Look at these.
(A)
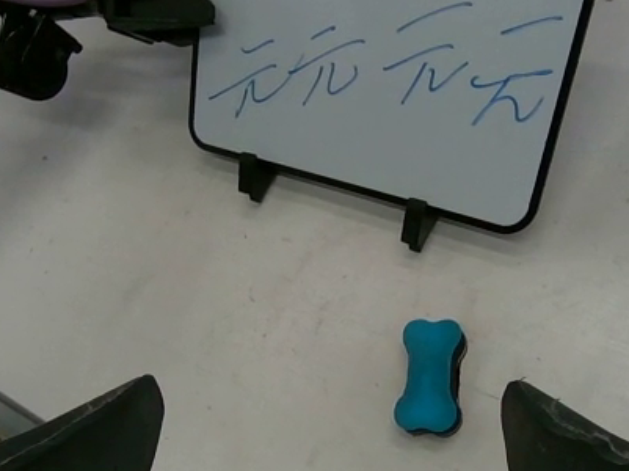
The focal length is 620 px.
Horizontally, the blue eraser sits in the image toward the right.
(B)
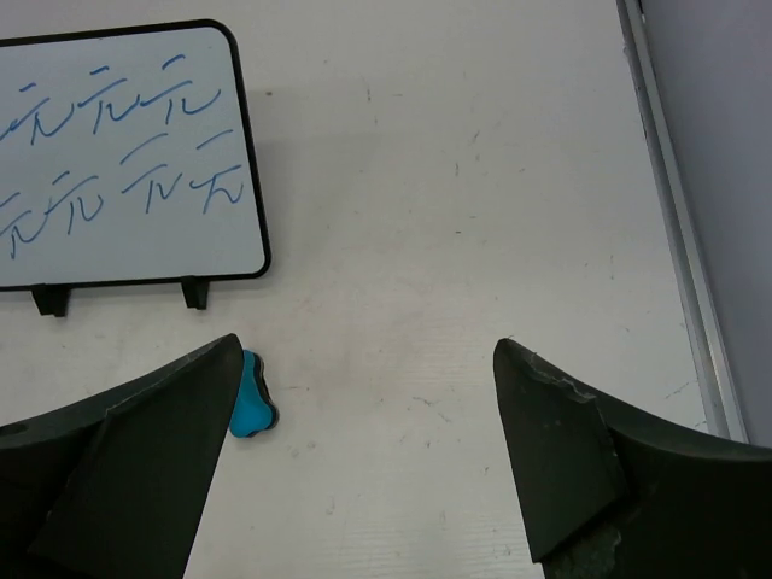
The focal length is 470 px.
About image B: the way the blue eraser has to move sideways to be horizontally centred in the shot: right.
